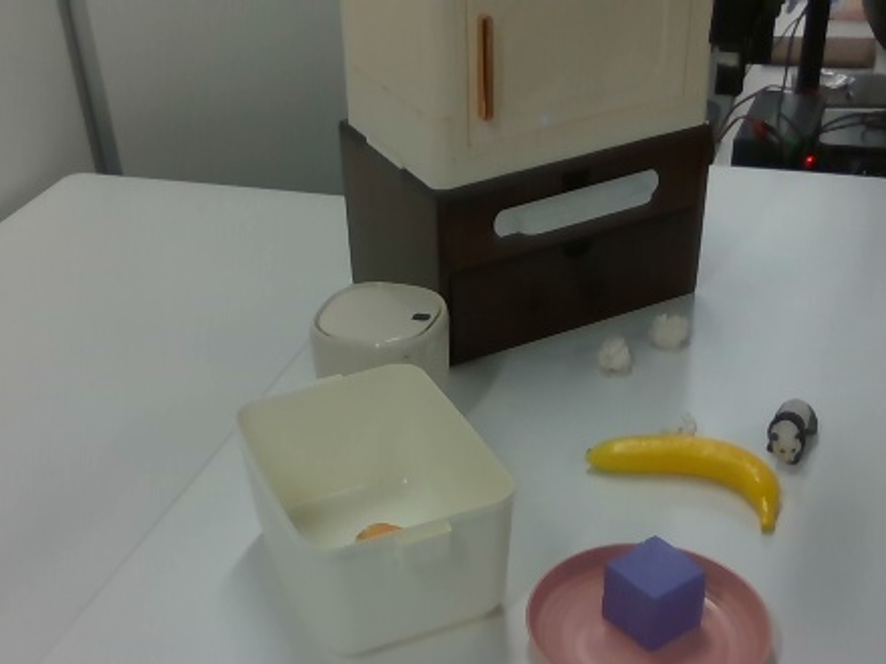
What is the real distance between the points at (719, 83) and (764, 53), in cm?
10.0
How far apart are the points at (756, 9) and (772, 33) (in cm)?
9.2
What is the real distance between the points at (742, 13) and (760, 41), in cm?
12.7
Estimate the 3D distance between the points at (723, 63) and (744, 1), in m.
0.056
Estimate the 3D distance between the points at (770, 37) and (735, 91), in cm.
9.5
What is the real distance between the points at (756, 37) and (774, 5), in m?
0.033
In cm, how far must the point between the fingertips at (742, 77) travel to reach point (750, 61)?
4.4
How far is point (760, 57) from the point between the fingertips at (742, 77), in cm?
4.4
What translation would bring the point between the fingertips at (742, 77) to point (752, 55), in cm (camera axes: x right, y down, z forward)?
1.7, -2.9, 2.9
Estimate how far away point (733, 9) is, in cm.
94.1
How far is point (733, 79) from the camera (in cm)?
98.4
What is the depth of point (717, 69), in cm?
99.3
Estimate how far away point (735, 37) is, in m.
0.949
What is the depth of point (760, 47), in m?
1.058
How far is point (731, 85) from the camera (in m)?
0.987
